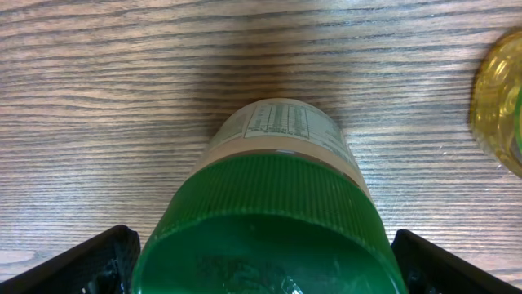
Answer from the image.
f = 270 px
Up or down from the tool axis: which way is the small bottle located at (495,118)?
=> Go up.
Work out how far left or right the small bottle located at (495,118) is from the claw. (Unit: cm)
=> Something like 9.4 centimeters to the right.
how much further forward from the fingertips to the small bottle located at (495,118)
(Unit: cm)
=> It's 2.9 centimeters.
